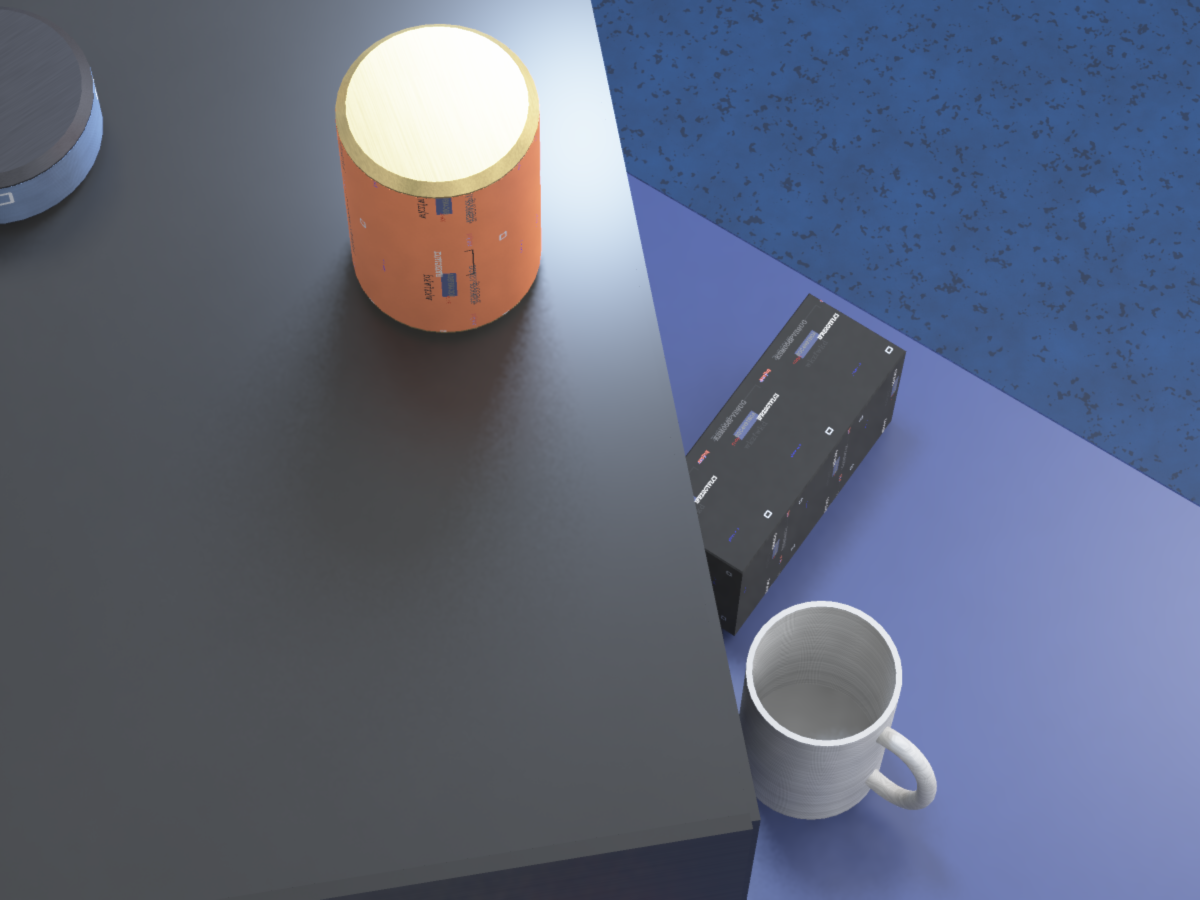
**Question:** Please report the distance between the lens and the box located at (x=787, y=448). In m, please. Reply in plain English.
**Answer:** It's roughly 1.64 m from the lens.

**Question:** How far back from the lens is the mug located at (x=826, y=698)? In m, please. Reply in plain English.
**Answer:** 1.66 m.

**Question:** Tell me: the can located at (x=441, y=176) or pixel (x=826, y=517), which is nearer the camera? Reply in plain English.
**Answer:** The can located at (x=441, y=176) sits closer.

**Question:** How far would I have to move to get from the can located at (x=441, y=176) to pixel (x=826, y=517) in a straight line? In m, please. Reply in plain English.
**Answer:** I get 0.66 m.

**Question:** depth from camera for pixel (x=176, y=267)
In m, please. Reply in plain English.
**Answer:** Approximately 1.20 m.

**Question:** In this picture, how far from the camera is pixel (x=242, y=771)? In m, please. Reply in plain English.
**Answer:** Maybe 1.11 m.

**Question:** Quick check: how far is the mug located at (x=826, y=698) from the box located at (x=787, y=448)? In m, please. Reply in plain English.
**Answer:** Estimated: 0.14 m.

